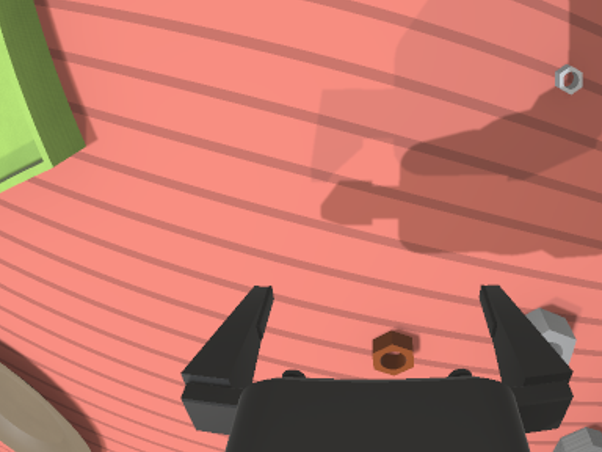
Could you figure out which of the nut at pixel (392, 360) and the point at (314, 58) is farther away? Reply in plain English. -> Looks like the nut at pixel (392, 360).
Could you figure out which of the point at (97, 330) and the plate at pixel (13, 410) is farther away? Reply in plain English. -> Looks like the plate at pixel (13, 410).
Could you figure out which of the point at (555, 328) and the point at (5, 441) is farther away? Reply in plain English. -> Looks like the point at (5, 441).
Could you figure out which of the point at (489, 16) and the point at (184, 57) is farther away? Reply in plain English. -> Looks like the point at (184, 57).
